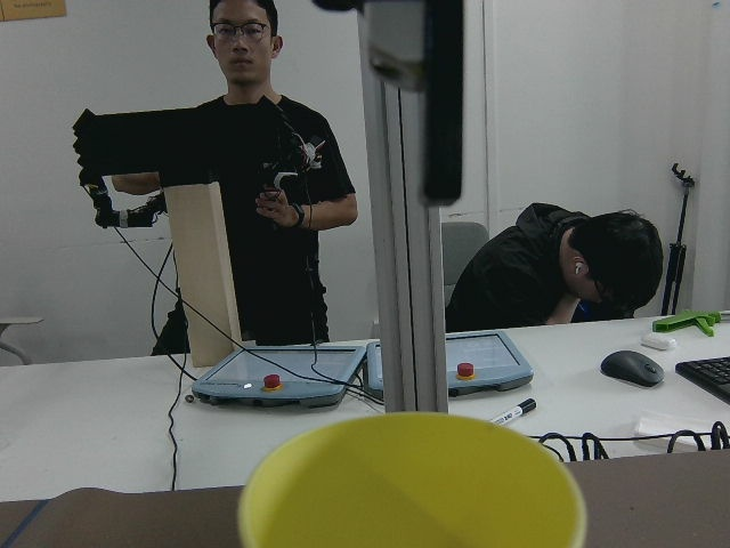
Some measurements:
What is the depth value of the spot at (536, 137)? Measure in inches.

about 93.8 in

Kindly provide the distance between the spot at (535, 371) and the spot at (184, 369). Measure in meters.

about 0.725 m

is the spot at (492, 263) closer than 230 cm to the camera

yes

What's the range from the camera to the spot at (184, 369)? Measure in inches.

about 44.9 in

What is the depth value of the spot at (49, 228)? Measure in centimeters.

about 237.9 cm

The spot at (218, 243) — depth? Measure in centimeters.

about 113.0 cm

